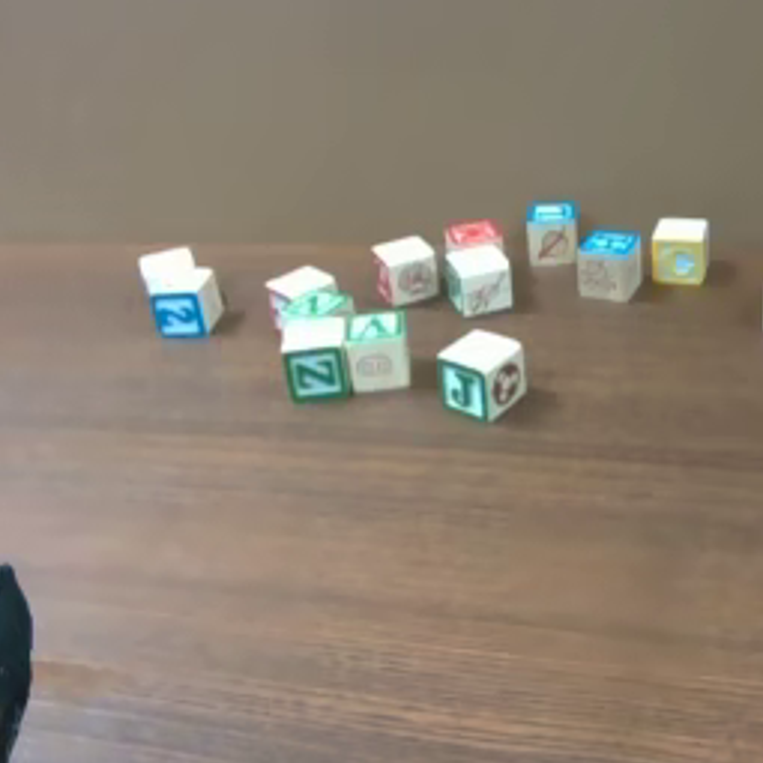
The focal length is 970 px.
Prompt: The whitish wooden cube @ (480, 366) width? A rough figure will do. Say it as you would aloud.
Response: Four centimetres.

Prompt: please estimate depth for the whitish wooden cube @ (480, 366)
A rough figure will do. Say it as you would aloud.
Response: Forty-six centimetres.

